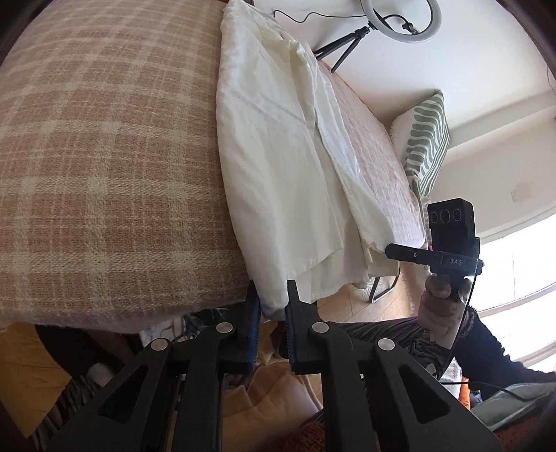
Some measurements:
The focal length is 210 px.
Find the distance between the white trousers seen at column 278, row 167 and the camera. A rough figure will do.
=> Around 6 in.
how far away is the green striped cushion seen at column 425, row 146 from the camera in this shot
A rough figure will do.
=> Around 29 in.
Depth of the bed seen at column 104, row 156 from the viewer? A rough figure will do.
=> Around 3 in.
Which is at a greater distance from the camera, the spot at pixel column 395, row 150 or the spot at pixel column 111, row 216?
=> The spot at pixel column 395, row 150.
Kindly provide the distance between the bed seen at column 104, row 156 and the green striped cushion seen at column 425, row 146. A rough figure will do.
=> Around 43 in.
